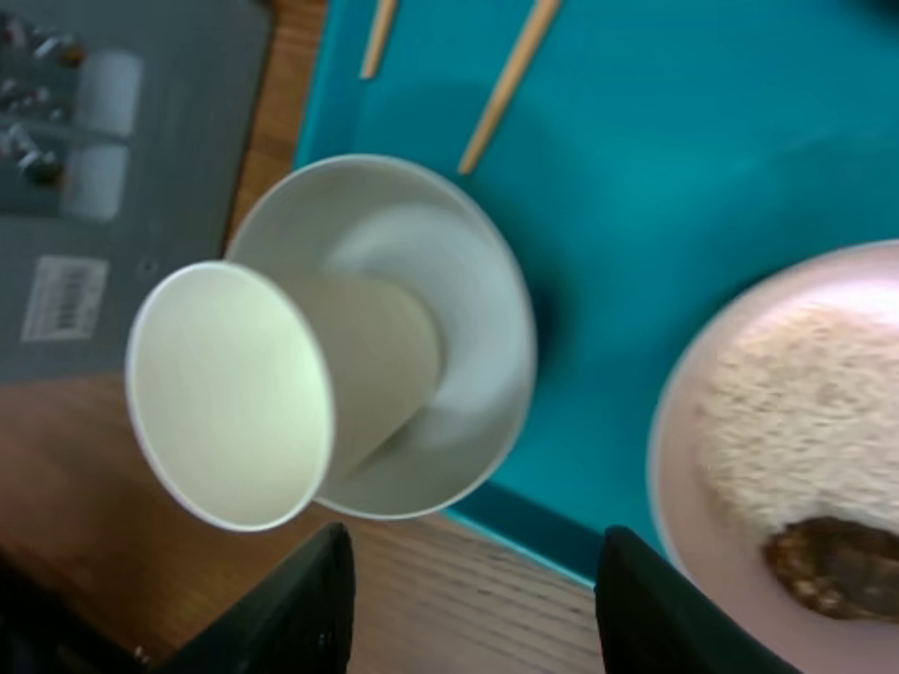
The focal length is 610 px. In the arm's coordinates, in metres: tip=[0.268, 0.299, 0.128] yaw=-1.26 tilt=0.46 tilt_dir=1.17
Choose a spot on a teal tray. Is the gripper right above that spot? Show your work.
Teal tray: pixel (742, 133)
Where the gripper would land: (604, 385)
Gap right in the image ~ 0.041 m
Gap up in the image ~ 0.086 m
Image right, in the arm's axes = (cos(yaw), sin(yaw)) = (cos(-1.26), sin(-1.26)) = (0.306, -0.952)
Image up, in the arm's axes = (-sin(yaw), cos(yaw)) = (0.952, 0.306)
Move = gap right * image right + gap up * image up = 0.041 * (0.306, -0.952) + 0.086 * (0.952, 0.306) = (0.094, -0.013) m
Goal = tip + move = (0.268, 0.299) + (0.094, -0.013) = (0.362, 0.286) m
Distance to move = sqrt(0.094**2 + (-0.013)**2) = 0.095 m
Lined up (within 0.02 m)? 0.095 >= 0.02, so no
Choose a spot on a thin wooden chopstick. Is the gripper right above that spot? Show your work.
Thin wooden chopstick: pixel (501, 102)
Where the gripper would land: (604, 385)
Gap right in the image ~ -0.039 m
Gap up in the image ~ 0.100 m
Image right, in the arm's axes = (cos(yaw), sin(yaw)) = (cos(-1.26), sin(-1.26)) = (0.306, -0.952)
Image up, in the arm's axes = (-sin(yaw), cos(yaw)) = (0.952, 0.306)
Move = gap right * image right + gap up * image up = -0.039 * (0.306, -0.952) + 0.100 * (0.952, 0.306) = (0.083, 0.068) m
Goal = tip + move = (0.268, 0.299) + (0.083, 0.068) = (0.351, 0.367) m
Distance to move = sqrt(0.083**2 + 0.068**2) = 0.107 m
Lined up (within 0.02 m)? 0.107 >= 0.02, so no
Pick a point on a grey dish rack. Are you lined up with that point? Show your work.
Grey dish rack: pixel (68, 103)
Where the gripper would land: (604, 385)
Gap right in the image ~ -0.155 m
Gap up in the image ~ 0.092 m
Image right, in the arm's axes = (cos(yaw), sin(yaw)) = (cos(-1.26), sin(-1.26)) = (0.306, -0.952)
Image up, in the arm's axes = (-sin(yaw), cos(yaw)) = (0.952, 0.306)
Move = gap right * image right + gap up * image up = -0.155 * (0.306, -0.952) + 0.092 * (0.952, 0.306) = (0.040, 0.176) m
Goal = tip + move = (0.268, 0.299) + (0.040, 0.176) = (0.308, 0.475) m
Distance to move = sqrt(0.040**2 + 0.176**2) = 0.180 m
Lined up (within 0.02 m)? 0.180 >= 0.02, so no
